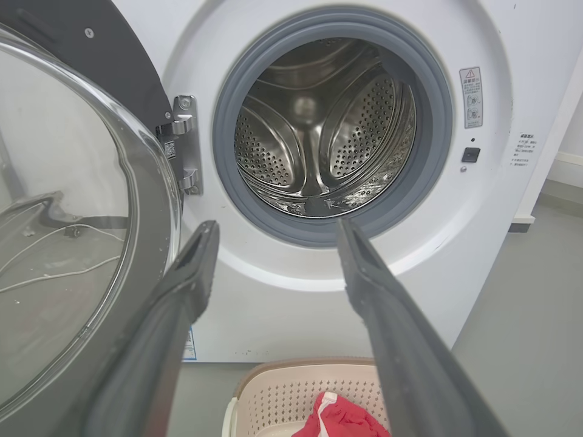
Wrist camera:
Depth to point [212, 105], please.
about 39.5 centimetres
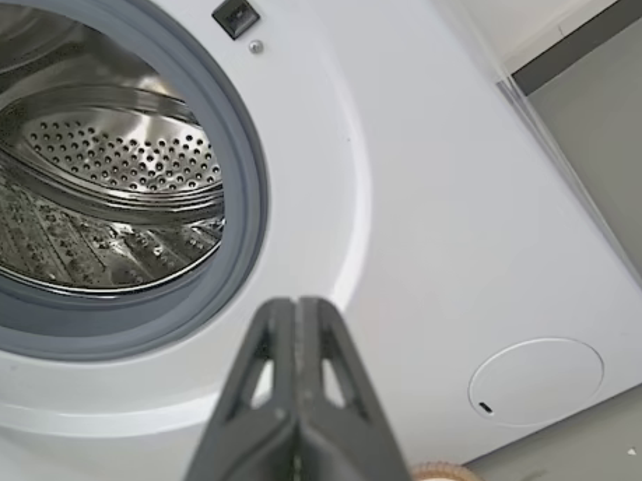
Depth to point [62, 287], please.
about 65.4 centimetres
